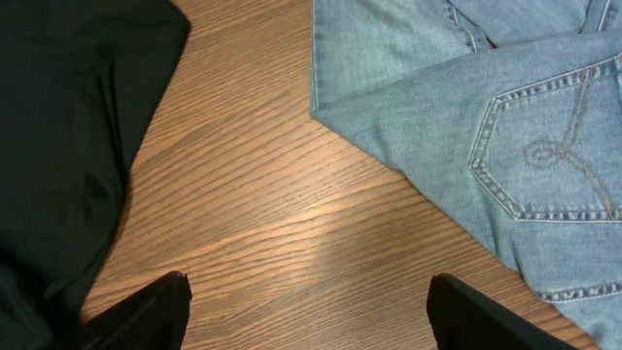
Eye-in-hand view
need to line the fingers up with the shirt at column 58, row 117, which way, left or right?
Left, I think.
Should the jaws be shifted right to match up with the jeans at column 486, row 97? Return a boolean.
True
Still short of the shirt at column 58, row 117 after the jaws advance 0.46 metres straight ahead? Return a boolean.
False
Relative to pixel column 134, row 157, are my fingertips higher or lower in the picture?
In the picture, the fingertips appear lower than pixel column 134, row 157.
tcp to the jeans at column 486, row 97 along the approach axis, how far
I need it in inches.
The jeans at column 486, row 97: 8 inches.
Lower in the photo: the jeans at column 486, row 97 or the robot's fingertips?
The robot's fingertips are lower in the photo.
